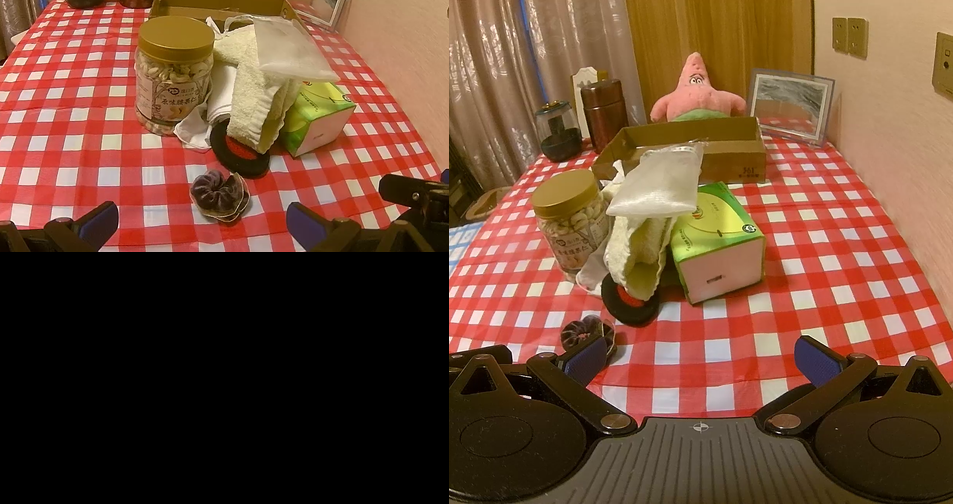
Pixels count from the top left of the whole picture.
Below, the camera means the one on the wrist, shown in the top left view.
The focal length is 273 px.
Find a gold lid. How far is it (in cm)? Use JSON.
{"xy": [175, 36], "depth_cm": 29.4}
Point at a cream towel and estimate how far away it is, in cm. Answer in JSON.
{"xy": [256, 97], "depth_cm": 31.1}
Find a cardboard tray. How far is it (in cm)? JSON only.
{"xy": [221, 5], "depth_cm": 65.2}
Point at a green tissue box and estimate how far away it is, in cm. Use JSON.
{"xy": [317, 116], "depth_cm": 30.6}
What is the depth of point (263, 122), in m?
0.301
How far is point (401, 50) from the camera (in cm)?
47.7
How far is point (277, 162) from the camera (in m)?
0.353
